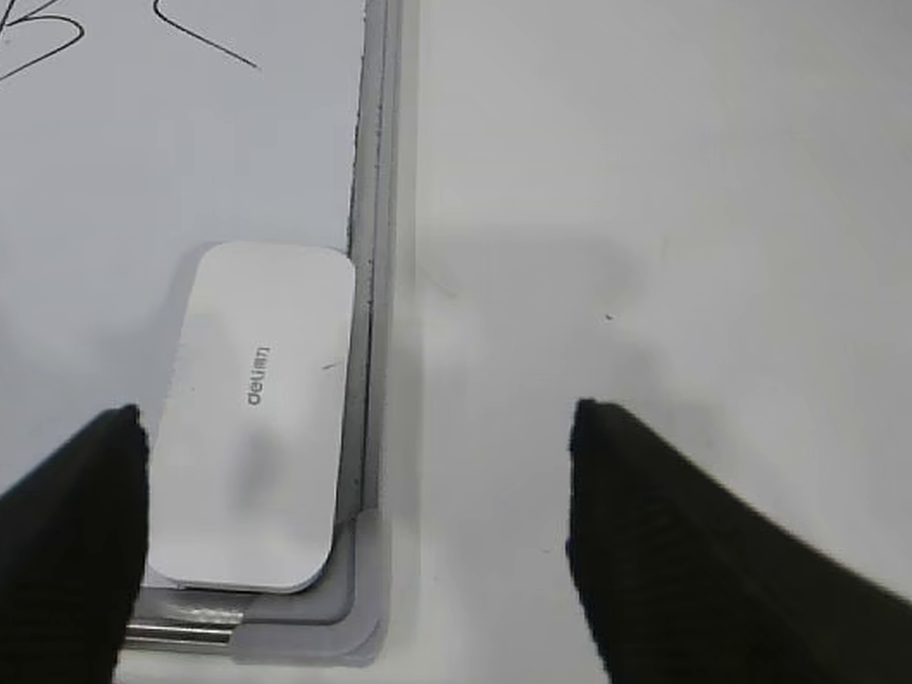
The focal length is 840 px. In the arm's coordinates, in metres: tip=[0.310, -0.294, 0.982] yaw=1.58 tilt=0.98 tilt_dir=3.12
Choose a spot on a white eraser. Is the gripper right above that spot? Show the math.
White eraser: at (254, 410)
Where the gripper would land: (320, 650)
Gap right in the picture ~ -0.024 m
Gap up in the picture ~ 0.071 m
Picture right, in the arm's axes = (cos(yaw), sin(yaw)) = (cos(1.58), sin(1.58)) = (-0.009, 1.000)
Picture up, in the arm's axes = (-sin(yaw), cos(yaw)) = (-1.000, -0.009)
Move = gap right * picture right + gap up * picture up = -0.024 * (-0.009, 1.000) + 0.071 * (-1.000, -0.009) = (-0.071, -0.025) m
Target = tip + move = (0.310, -0.294) + (-0.071, -0.025) = (0.239, -0.319) m
Length of the move = sqrt((-0.071)**2 + (-0.025)**2) = 0.075 m
Lined up (within 0.02 m)? 0.075 >= 0.02, so no
